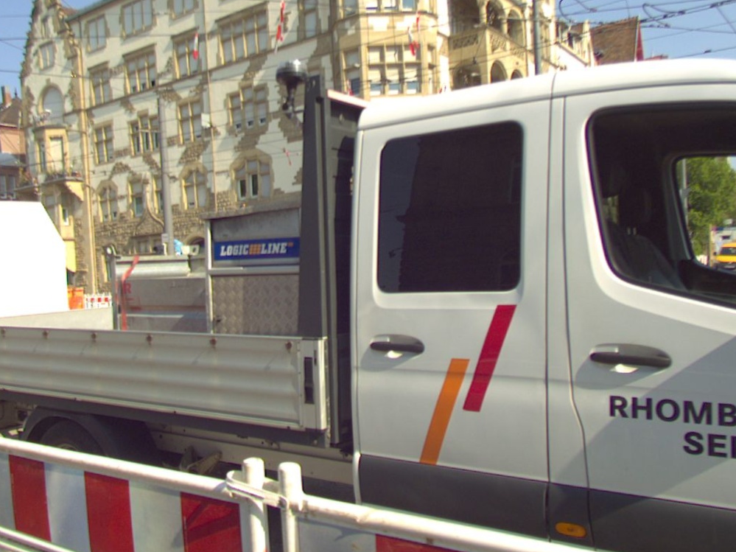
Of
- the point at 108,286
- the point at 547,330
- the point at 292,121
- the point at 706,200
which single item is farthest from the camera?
the point at 108,286

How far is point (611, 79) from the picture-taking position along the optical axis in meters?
2.78

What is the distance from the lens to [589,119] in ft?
9.14

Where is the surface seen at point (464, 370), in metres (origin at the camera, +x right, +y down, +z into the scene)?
(0.36, 0.36, 2.97)

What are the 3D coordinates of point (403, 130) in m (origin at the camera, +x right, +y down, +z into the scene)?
(0.14, -0.59, 3.18)

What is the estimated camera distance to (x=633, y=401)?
102 inches

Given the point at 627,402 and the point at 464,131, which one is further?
the point at 464,131

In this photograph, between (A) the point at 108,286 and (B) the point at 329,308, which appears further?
(A) the point at 108,286

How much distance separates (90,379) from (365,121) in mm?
2054

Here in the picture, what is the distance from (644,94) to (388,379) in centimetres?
139

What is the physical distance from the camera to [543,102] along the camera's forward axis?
289 centimetres

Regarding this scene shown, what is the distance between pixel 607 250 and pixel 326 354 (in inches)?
46.1

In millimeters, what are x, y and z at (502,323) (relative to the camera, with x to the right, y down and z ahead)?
(491, 179, 2900)

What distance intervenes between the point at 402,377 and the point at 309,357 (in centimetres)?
43

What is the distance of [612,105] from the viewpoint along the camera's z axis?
2.79m

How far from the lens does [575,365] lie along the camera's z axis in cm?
275

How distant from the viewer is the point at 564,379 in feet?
9.13

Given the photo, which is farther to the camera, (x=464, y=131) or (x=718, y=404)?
(x=464, y=131)

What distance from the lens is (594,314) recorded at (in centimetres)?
274

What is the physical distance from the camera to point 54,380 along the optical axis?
4078mm

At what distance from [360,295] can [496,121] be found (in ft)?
2.92

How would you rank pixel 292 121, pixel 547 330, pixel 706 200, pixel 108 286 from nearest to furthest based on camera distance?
pixel 706 200
pixel 547 330
pixel 292 121
pixel 108 286

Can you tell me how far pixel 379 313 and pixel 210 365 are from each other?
2.99 ft
